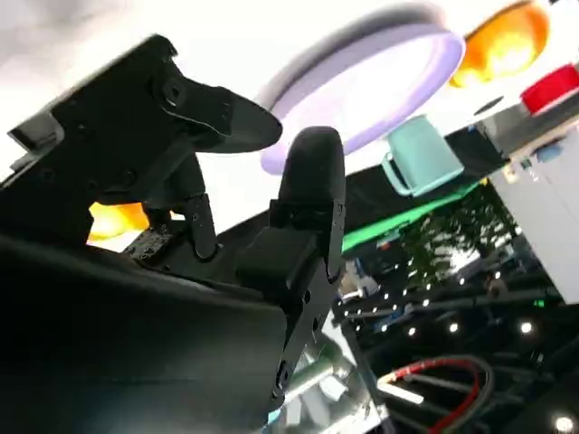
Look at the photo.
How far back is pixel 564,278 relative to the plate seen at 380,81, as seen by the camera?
Just about 2.10m.
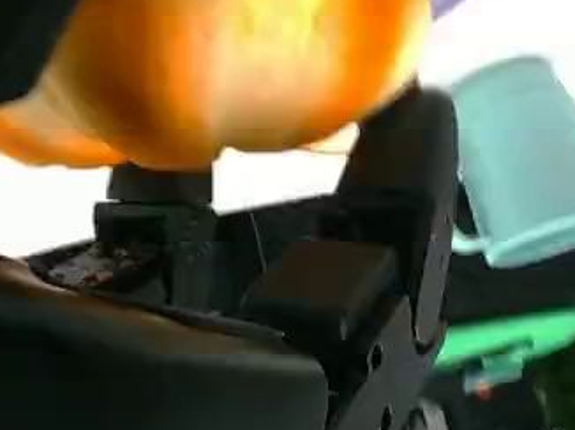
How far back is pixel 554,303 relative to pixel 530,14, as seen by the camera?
Just about 0.51m.
